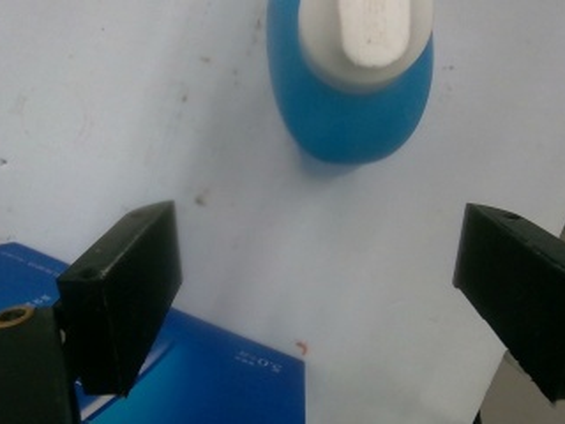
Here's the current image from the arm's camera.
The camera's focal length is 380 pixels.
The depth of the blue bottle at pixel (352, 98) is 10 centimetres.
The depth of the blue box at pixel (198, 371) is 23 centimetres.
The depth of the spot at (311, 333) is 29 centimetres.
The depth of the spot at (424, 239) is 29 centimetres.
